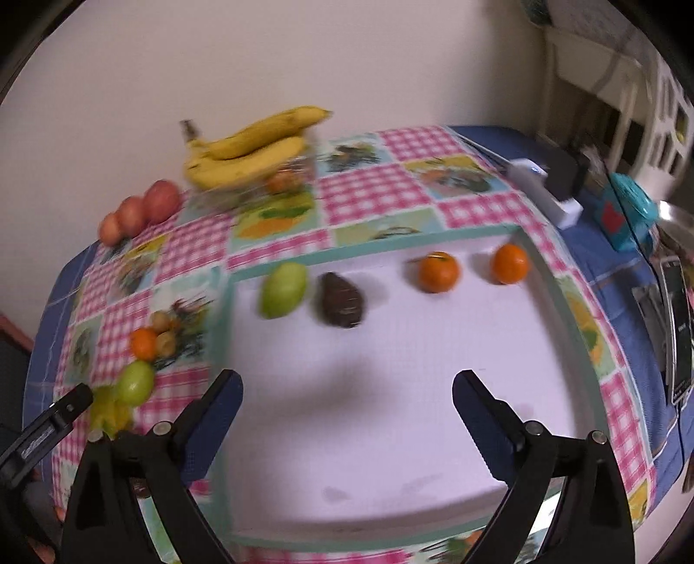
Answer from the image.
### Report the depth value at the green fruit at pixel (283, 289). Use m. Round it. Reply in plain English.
The camera is separated from the green fruit at pixel (283, 289) by 0.21 m.

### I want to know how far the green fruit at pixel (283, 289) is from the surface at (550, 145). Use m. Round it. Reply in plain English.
The distance of the green fruit at pixel (283, 289) from the surface at (550, 145) is about 0.59 m.

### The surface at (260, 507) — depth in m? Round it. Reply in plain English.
The picture puts the surface at (260, 507) at a depth of 0.15 m.

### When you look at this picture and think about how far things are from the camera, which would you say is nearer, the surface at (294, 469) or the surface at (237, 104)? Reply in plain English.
Between the surface at (294, 469) and the surface at (237, 104), the lens is nearest to the surface at (294, 469).

